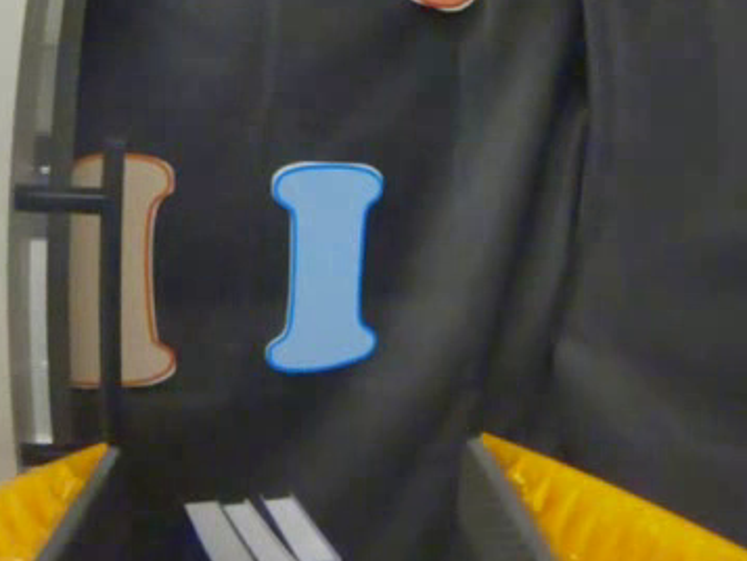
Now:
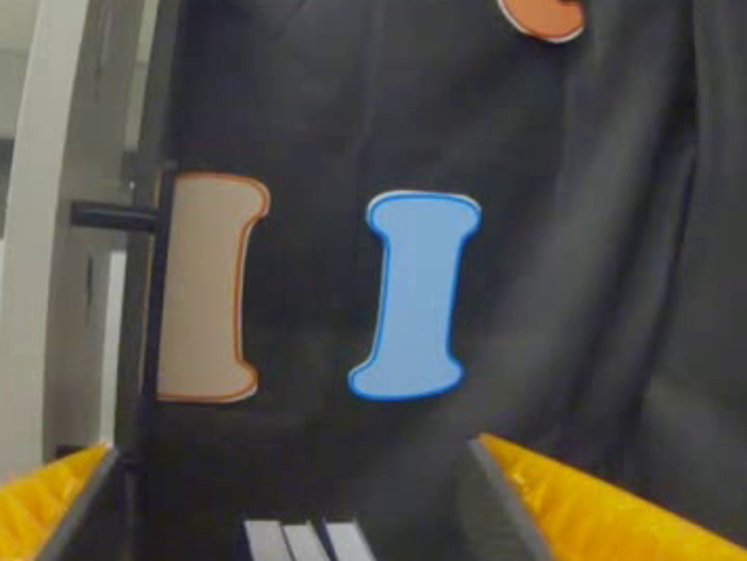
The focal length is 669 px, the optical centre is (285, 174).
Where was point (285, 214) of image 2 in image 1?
[190, 192]
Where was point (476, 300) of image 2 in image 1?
[383, 268]
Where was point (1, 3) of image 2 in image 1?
out of view
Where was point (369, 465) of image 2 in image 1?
[294, 439]
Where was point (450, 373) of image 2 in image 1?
[364, 342]
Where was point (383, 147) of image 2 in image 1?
[285, 120]
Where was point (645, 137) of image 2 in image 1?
[539, 103]
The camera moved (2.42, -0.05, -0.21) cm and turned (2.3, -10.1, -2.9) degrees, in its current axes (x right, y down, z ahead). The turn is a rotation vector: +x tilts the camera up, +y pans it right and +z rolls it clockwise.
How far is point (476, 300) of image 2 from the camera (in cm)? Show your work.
Match in image 1: (383, 268)
Lens distortion: too large to triangulate
Depth ≈ 85.4 cm
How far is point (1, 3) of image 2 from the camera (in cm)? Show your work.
Match in image 1: out of view, so can't triangulate
Depth ≈ 54.0 cm
